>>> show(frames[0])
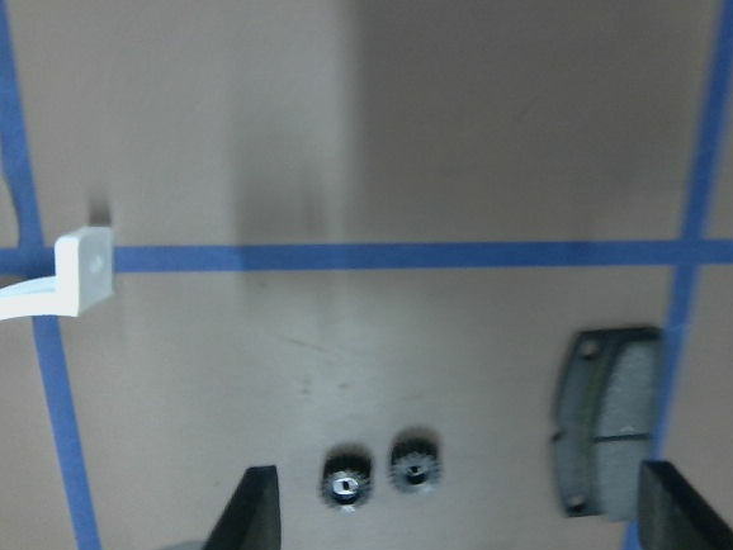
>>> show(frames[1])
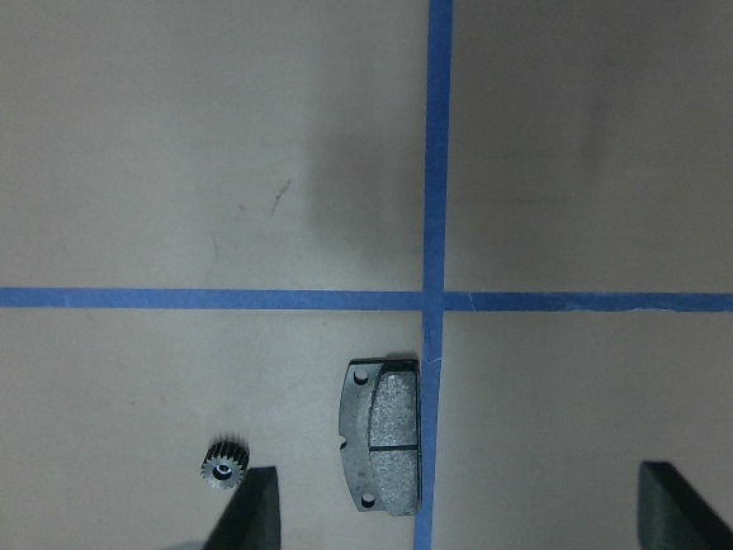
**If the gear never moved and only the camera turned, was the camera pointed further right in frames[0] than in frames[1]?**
no

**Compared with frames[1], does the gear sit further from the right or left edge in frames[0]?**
left

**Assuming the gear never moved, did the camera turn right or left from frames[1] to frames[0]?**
left

